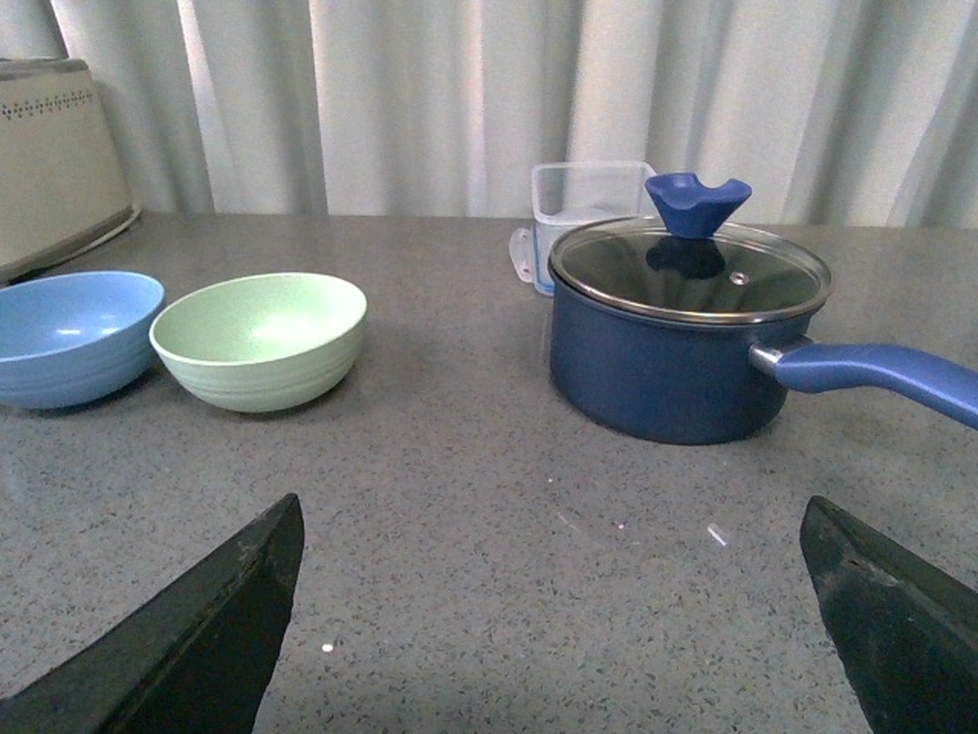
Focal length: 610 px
How far ahead of your fingertips is the green bowl at (262,338), counting only the way the gripper faces, in centimeters? Round it. Format: JSON
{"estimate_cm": 33}
how far sideways is the green bowl at (262,338) from the tool tip
(Unit: centimeters) Round it. Format: JSON Count left as positive.
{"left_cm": 18}
